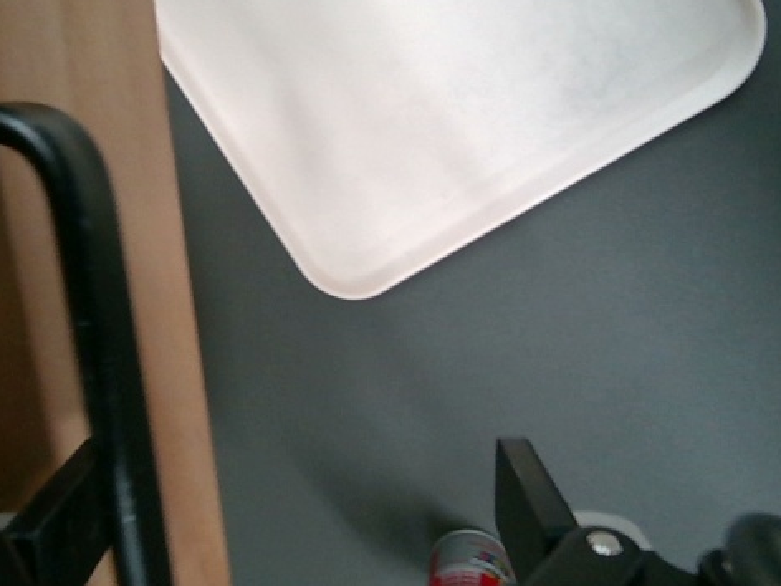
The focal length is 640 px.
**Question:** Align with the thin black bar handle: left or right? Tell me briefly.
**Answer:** Left, that's it.

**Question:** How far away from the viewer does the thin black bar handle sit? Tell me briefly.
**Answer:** Roughly 116 millimetres.

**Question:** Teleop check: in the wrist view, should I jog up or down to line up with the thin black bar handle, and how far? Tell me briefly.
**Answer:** Jog 75 millimetres up.

